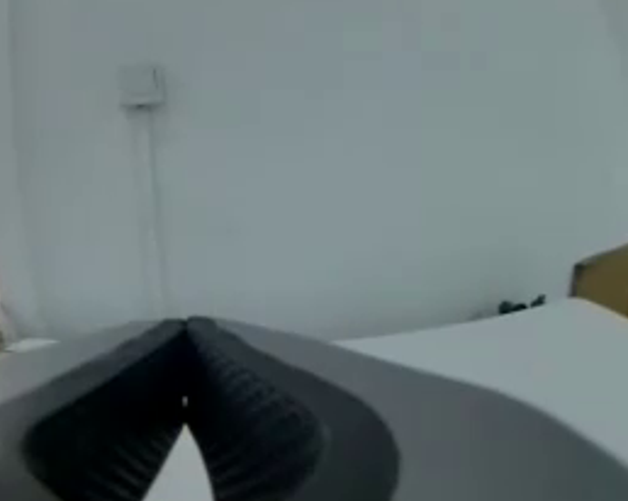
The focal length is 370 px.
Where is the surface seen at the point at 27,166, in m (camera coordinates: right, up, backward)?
(-0.562, 0.137, -0.574)

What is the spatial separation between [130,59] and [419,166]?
630mm

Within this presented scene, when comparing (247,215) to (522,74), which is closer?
(247,215)

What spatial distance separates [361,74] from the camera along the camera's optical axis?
0.689 m

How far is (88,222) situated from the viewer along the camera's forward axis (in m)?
0.648

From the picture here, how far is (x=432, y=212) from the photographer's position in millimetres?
825

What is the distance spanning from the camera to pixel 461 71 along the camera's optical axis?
0.746 meters

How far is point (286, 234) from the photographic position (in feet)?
2.477

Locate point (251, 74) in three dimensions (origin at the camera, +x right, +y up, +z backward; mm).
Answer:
(-105, 328, -632)

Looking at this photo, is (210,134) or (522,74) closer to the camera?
(210,134)

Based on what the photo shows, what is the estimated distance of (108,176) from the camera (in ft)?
2.056

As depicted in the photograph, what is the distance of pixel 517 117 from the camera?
2.689 feet

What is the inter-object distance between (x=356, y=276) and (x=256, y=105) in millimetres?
411

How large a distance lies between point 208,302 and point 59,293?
323 millimetres

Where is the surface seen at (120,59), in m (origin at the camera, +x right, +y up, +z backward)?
(-0.353, 0.349, -0.554)

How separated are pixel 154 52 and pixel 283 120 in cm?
28.6

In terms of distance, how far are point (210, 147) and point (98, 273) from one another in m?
0.357

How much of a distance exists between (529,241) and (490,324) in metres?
0.301

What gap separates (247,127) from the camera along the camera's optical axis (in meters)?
0.665

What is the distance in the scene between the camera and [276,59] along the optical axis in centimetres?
63.5

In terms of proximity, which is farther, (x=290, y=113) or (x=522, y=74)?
(x=522, y=74)
